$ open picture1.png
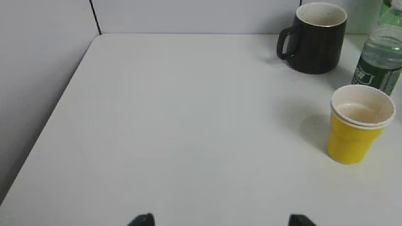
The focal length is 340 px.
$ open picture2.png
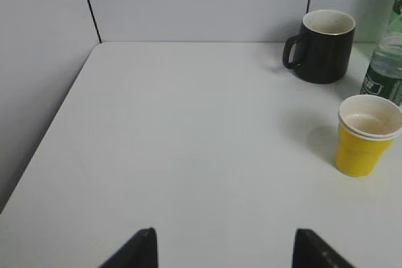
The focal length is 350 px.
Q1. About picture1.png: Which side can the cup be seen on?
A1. Right

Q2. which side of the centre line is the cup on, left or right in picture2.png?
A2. Right

